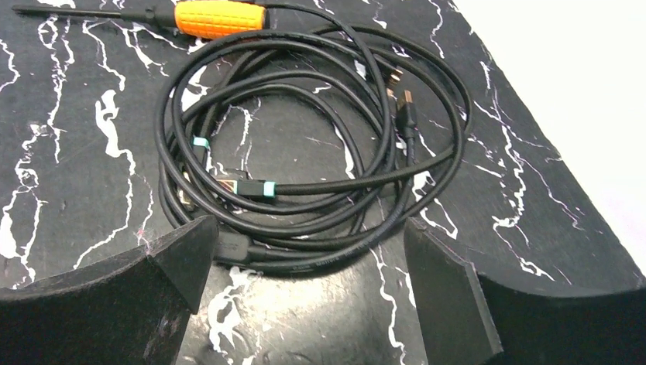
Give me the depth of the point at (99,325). roughly 7 cm
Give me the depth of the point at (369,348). roughly 17 cm
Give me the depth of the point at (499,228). roughly 21 cm
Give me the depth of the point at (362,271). roughly 19 cm
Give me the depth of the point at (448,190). roughly 22 cm
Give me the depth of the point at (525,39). roughly 27 cm
